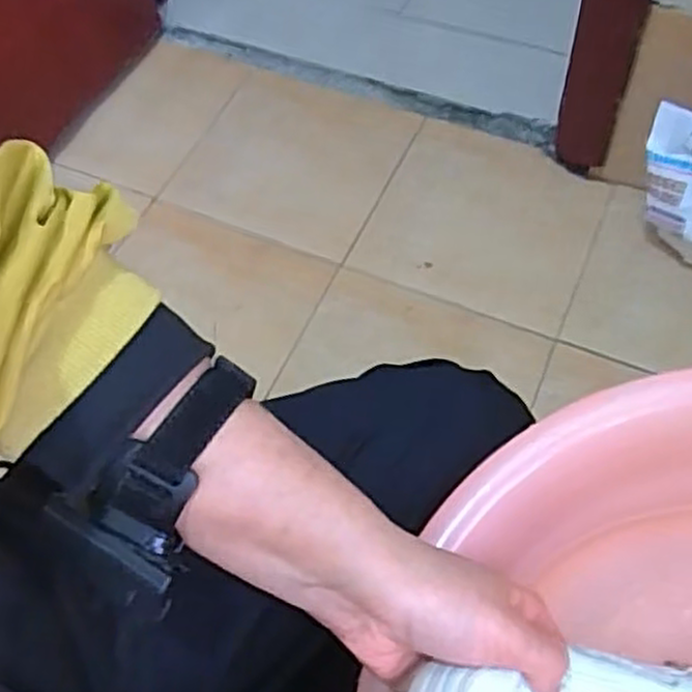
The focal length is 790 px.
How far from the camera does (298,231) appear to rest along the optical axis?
110.9 centimetres

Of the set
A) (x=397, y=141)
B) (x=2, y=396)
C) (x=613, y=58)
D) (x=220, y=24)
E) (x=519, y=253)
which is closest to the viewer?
(x=2, y=396)

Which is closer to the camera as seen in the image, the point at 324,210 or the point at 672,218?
the point at 672,218

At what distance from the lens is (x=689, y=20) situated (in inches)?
34.80

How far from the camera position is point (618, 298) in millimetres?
1016

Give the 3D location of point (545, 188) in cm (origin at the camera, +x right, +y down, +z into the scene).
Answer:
(28.0, -22.2, 110.0)

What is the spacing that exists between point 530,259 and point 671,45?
0.307 m

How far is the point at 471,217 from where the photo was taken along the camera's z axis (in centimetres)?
108.9

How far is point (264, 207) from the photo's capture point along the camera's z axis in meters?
1.143

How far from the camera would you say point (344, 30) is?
1.564m

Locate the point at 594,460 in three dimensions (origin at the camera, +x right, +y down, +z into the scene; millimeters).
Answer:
(140, 64, 447)

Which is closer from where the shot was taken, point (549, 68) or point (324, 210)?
point (324, 210)

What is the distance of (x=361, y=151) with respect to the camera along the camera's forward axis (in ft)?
3.830

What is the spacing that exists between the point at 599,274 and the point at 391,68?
0.752 metres

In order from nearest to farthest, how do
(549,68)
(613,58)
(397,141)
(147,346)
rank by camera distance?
1. (147,346)
2. (613,58)
3. (397,141)
4. (549,68)

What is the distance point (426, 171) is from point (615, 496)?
2.471 ft

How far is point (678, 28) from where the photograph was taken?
896 mm

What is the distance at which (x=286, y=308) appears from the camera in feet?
3.415

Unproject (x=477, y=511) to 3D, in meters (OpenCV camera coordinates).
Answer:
(0.070, 0.088, 0.427)

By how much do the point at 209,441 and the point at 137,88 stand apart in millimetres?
1063

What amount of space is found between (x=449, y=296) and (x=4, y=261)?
0.793m

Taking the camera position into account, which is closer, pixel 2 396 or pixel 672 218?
pixel 2 396

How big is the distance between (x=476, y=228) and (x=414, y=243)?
88 mm
